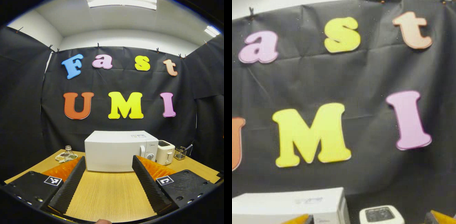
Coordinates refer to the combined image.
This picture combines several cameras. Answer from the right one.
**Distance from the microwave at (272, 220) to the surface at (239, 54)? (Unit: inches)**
Around 41.7 inches, point to point.

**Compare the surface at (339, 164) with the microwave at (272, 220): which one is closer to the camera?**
The microwave at (272, 220) is closer.

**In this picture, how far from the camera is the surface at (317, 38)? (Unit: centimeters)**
About 119.8 centimeters.

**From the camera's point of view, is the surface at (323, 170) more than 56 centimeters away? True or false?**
true

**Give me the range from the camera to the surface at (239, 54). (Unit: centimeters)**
It's roughly 116.4 centimeters from the lens.

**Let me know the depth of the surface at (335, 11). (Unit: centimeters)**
Depth: 123.8 centimeters.

